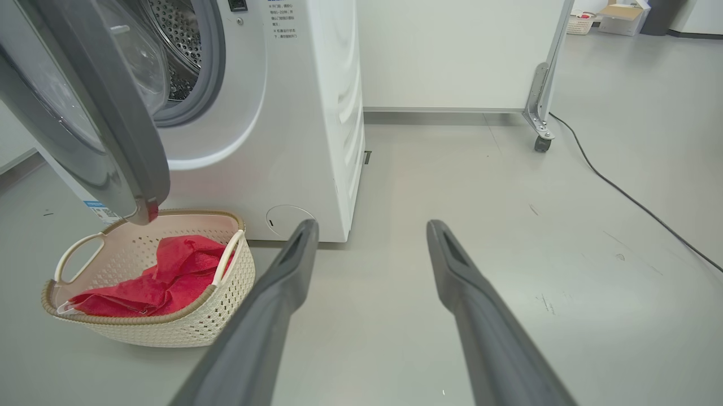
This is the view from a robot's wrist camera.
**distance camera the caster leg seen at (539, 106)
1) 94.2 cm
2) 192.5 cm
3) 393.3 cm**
1)

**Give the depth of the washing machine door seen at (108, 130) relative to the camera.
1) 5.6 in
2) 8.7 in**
2)

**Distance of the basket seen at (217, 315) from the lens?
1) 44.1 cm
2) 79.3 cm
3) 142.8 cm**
1)

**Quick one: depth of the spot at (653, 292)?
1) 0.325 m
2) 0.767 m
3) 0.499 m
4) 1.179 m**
3)

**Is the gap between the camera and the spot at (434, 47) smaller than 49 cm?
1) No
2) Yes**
1)

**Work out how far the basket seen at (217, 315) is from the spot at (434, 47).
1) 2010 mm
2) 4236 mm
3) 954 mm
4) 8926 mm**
3)

